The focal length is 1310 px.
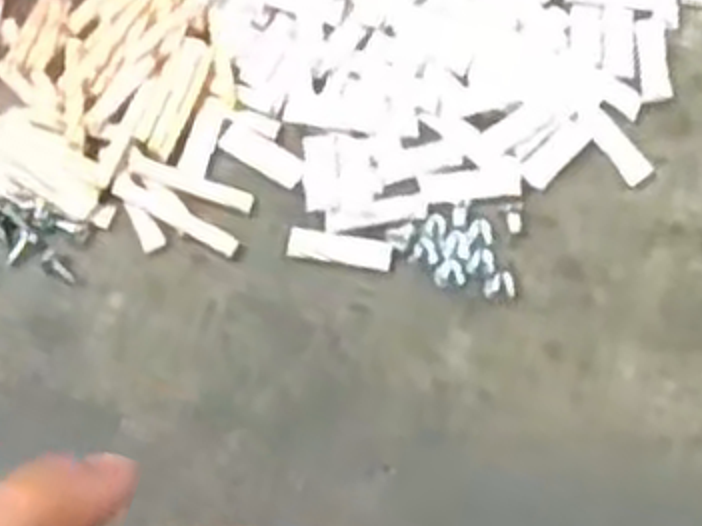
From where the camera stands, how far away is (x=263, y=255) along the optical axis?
0.296 metres

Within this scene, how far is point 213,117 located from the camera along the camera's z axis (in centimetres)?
30.8

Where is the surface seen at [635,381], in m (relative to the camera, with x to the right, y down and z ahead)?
(0.059, 0.024, 0.286)

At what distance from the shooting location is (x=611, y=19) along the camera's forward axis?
0.326 metres

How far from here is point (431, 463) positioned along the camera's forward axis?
0.902 ft

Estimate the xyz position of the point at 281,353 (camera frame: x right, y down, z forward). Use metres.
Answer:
(-0.016, 0.019, 0.286)

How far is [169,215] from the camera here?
0.299 metres

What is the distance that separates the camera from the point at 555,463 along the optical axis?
27.7 centimetres

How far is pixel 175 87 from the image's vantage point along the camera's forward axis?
1.023 ft

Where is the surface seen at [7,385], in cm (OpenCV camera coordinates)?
(-7.5, 2.7, 28.1)

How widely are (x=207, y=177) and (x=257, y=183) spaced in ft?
0.039

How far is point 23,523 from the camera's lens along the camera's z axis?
7.76 inches

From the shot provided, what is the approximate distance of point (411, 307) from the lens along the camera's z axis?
0.292m

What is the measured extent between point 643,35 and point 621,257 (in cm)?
6.1
